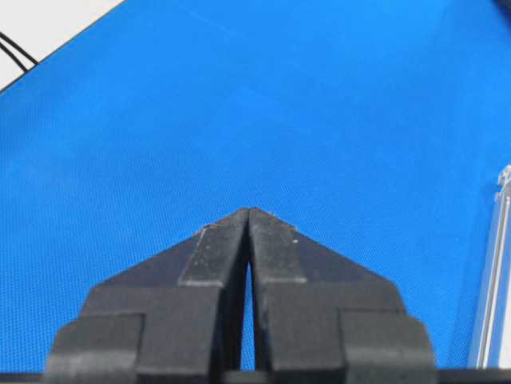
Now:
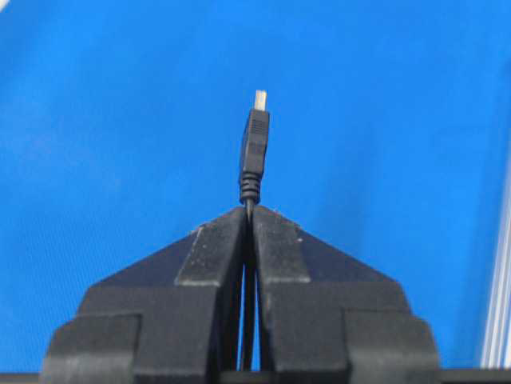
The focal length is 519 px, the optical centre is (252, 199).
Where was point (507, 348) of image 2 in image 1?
out of view
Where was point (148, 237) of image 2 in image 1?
hidden
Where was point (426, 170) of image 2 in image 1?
[411, 273]
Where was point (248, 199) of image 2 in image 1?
moved
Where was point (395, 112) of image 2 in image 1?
[388, 216]
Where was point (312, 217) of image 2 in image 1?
hidden
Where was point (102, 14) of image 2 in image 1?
[138, 86]
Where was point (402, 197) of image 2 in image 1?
hidden
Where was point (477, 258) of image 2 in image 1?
[450, 360]
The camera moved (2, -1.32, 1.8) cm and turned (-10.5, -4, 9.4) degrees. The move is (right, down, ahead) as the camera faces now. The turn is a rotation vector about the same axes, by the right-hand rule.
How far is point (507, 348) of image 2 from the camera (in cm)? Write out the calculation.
Same point in image 1: out of view, so can't triangulate
Estimated depth ≈ 20.5 cm
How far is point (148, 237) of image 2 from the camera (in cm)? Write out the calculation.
Same point in image 1: hidden, so can't triangulate
Estimated depth ≈ 22.8 cm
